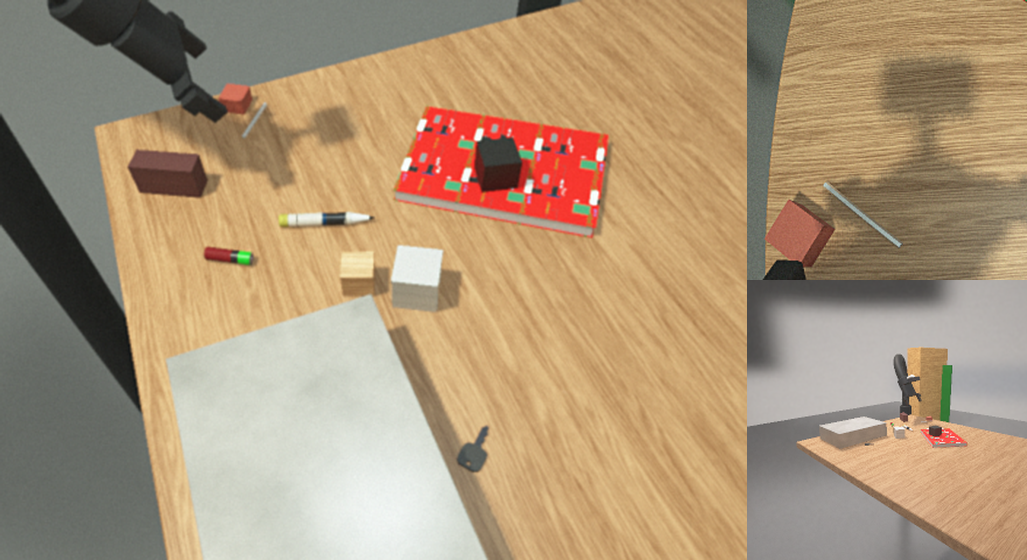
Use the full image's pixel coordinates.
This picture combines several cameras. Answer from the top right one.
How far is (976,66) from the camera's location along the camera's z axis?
264mm

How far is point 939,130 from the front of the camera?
253 mm

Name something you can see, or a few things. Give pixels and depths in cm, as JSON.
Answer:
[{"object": "block", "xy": [800, 234], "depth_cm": 22.9}]

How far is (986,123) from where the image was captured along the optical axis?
248mm

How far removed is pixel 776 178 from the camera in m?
0.269
